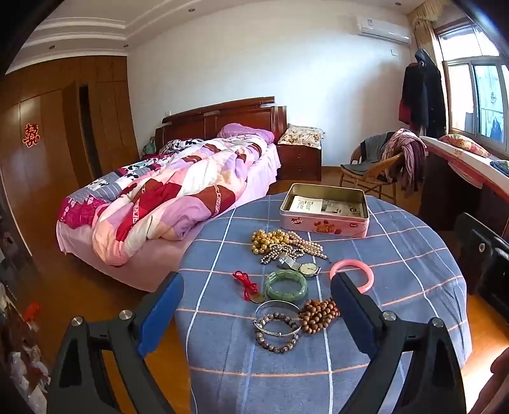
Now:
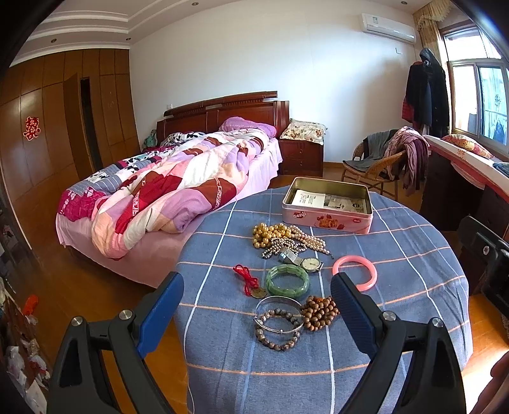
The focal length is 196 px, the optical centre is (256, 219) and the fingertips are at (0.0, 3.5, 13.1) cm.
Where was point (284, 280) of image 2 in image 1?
[282, 285]
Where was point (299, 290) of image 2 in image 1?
[297, 295]
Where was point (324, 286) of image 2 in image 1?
[322, 290]
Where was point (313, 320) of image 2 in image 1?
[310, 323]
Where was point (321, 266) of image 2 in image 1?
[318, 270]
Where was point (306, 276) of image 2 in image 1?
[304, 281]
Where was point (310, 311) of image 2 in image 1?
[308, 314]
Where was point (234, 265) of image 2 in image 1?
[234, 271]
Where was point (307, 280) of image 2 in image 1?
[305, 284]
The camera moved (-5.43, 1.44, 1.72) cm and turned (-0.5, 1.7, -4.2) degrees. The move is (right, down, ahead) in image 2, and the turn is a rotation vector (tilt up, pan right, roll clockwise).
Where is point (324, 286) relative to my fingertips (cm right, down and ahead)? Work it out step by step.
Match in image 1: (322, 290)
Lens distortion: too large to triangulate
Estimated depth: about 27.7 cm
Right of the camera: about 10.5 cm
Down from the camera: about 10.3 cm
From the fingertips = (right, down, depth) - fingertips = (10.5, 10.3, 27.7) - (0.0, 3.5, 13.1) = (10.5, 6.8, 14.6) cm
Between the fingers? no
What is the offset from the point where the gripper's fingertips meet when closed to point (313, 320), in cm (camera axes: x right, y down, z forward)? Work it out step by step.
Match in image 1: (310, 323)
Lens distortion: too large to triangulate
Estimated depth: about 21.5 cm
Right of the camera: about 7.1 cm
Down from the camera: about 12.6 cm
From the fingertips = (right, down, depth) - fingertips = (7.1, 12.6, 21.5) - (0.0, 3.5, 13.1) = (7.1, 9.1, 8.4) cm
Between the fingers? no
